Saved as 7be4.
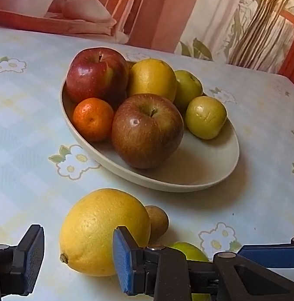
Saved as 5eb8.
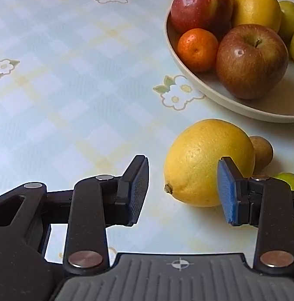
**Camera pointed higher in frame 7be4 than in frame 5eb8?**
yes

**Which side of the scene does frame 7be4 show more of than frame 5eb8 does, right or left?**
right

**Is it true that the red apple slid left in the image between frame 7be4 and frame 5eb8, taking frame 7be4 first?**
no

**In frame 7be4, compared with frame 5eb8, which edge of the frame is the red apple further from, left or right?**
right

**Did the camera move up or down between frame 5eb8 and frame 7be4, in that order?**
up

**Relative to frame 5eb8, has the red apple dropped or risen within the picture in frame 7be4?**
dropped

